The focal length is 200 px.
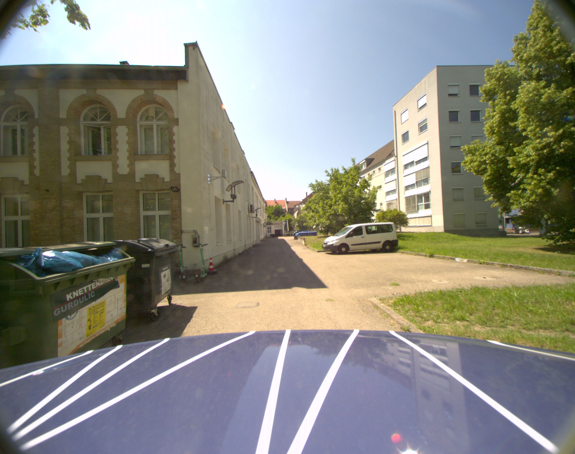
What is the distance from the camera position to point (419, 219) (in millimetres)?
27061

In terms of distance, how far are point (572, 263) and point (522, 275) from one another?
10.2 ft

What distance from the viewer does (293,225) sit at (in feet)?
232

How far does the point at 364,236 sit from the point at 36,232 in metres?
15.1

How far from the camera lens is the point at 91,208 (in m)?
8.22

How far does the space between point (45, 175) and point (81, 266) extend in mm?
8490

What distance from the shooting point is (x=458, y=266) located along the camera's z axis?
8.01m

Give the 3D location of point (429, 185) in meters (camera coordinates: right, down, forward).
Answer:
(17.74, -5.54, 25.37)

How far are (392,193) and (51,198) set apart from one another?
118ft

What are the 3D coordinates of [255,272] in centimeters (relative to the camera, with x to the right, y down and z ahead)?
(-136, 176, 826)

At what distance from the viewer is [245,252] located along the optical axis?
53.5 feet

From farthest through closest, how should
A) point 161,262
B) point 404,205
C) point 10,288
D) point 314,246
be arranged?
point 404,205 → point 314,246 → point 161,262 → point 10,288

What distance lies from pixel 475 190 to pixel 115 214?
33.1m

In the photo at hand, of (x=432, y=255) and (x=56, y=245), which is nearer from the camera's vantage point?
(x=56, y=245)

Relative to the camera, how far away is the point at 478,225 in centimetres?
2371

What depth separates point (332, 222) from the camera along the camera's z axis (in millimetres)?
19775

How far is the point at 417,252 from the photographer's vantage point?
11182mm

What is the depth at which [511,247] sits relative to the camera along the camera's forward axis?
512 inches

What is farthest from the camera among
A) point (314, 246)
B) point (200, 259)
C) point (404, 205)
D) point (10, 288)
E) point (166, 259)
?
point (404, 205)

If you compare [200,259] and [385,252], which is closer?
[200,259]

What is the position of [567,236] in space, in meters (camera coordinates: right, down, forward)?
(13.80, 0.34, 9.98)

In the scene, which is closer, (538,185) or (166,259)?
(166,259)

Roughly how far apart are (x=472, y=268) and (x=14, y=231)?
18.0 m
